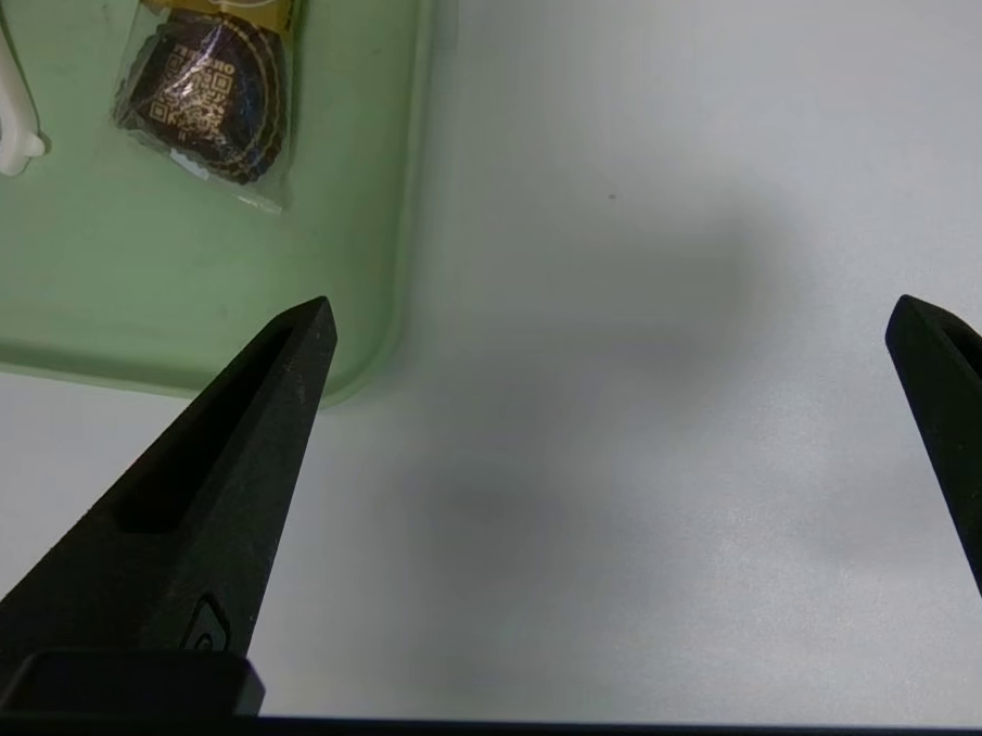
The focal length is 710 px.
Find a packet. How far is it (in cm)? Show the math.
Position in the image: (202, 102)
Edge pixels: (125, 65), (291, 83)
Size in pixels = √((291 − 125)² + (83 − 65)²) = 167 px
Actual size ≈ 4.4 cm
Depth = focal length × actual size ÷ size in pixels = 710 × 4.4 ÷ 167 = 18.7 cm
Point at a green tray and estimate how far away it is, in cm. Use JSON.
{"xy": [91, 273], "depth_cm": 22.6}
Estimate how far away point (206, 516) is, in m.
0.073
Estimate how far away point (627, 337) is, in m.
0.207
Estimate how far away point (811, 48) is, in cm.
19.5
